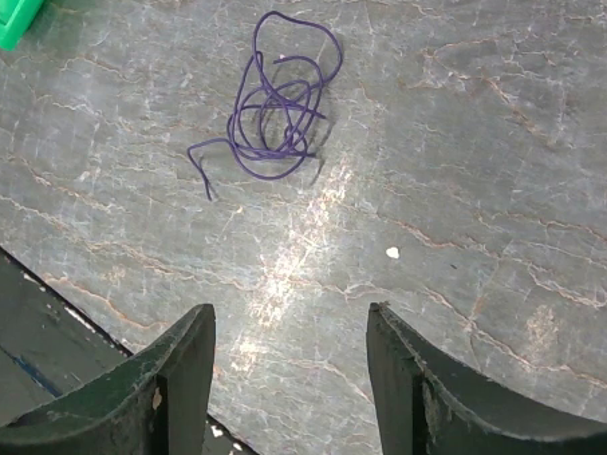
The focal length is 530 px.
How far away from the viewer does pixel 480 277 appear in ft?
0.909

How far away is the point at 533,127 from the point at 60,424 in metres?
0.264

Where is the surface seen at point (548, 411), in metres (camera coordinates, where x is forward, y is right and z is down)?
(0.076, 0.036, 0.027)

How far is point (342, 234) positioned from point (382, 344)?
7.17 inches

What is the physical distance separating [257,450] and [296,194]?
15.9 centimetres

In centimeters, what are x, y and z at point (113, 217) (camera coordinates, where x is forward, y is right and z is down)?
(36.1, -13.2, -0.7)

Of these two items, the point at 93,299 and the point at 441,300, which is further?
the point at 93,299

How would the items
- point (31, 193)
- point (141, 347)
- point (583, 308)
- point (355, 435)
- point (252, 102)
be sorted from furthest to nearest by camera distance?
point (31, 193), point (141, 347), point (252, 102), point (355, 435), point (583, 308)

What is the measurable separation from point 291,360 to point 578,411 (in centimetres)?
15.5

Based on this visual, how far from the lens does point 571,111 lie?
26.6 cm

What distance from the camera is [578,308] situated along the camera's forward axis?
0.260m

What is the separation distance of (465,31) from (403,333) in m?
0.221

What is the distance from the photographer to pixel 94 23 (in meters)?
0.373

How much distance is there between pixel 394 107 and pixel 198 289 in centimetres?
16.4

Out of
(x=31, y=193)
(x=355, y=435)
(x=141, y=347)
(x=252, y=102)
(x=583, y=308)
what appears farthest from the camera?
(x=31, y=193)

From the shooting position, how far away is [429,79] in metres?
0.291

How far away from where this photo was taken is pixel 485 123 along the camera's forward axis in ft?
0.918

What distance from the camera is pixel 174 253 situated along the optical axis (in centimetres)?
34.3

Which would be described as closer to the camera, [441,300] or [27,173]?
[441,300]

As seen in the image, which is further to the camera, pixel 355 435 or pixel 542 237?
pixel 355 435

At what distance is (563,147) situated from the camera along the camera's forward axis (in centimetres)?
26.6

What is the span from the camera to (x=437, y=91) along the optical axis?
0.949ft

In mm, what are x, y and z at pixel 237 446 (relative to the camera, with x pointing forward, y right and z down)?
(321, -41, 137)
